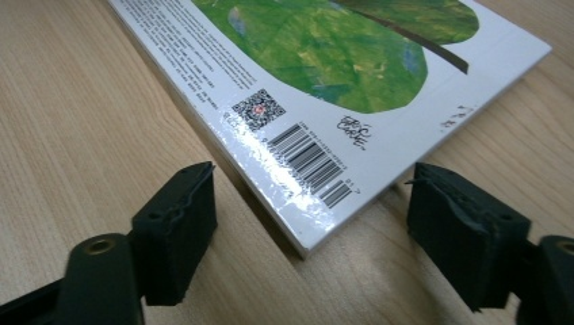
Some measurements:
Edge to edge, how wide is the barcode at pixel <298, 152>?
0.013 metres
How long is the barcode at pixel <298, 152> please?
0.025 metres
